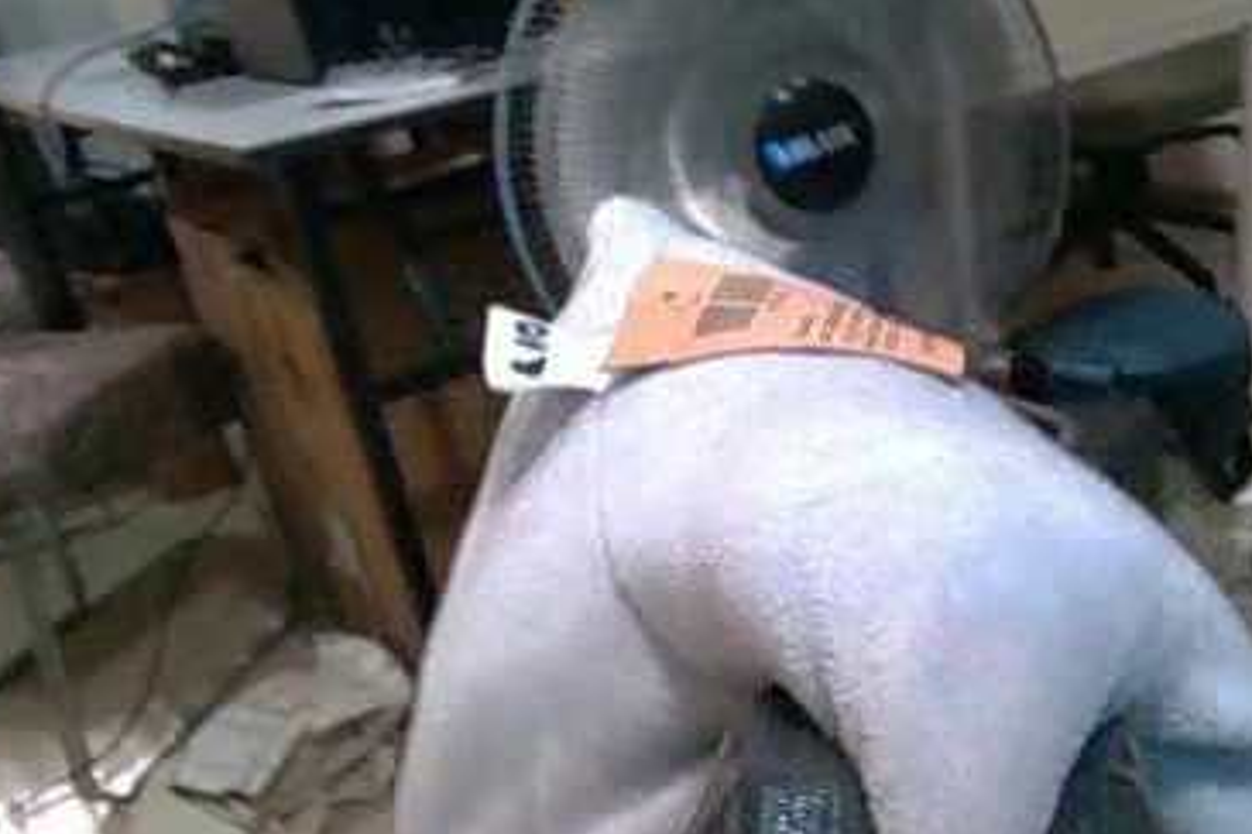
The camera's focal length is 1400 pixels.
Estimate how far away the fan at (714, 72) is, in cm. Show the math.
Actual size ~ 41.0 cm
Edges: (504, 57), (1061, 99)
Size in pixels = sqrt((1061 - 504)**2 + (99 - 57)**2) = 559 px
Depth = focal length * actual size / size in pixels = 1400 * 41.0 / 559 = 102.7 cm
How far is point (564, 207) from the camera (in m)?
0.956
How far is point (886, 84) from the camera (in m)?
1.007
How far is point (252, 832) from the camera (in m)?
1.288
